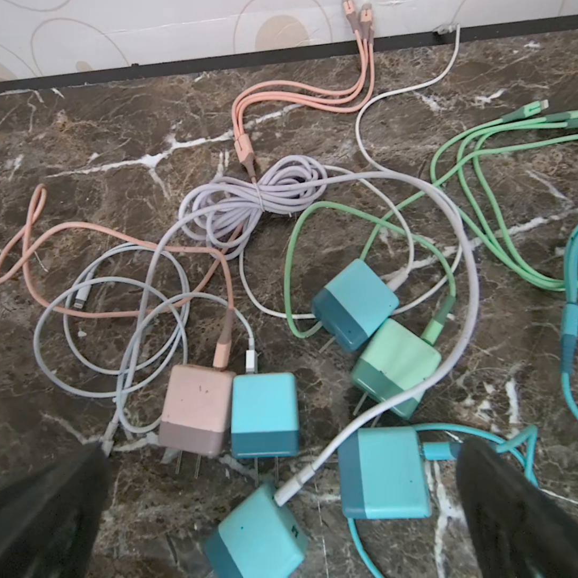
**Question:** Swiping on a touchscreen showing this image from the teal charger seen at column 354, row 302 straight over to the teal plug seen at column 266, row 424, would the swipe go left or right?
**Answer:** left

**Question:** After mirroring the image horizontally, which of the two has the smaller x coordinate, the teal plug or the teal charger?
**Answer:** the teal charger

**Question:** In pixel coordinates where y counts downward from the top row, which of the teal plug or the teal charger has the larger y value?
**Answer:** the teal plug

